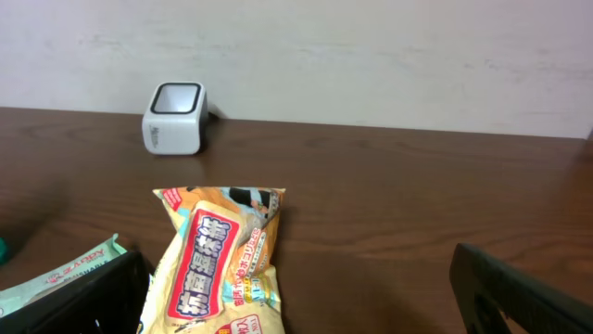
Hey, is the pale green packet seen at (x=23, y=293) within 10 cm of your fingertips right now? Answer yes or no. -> No.
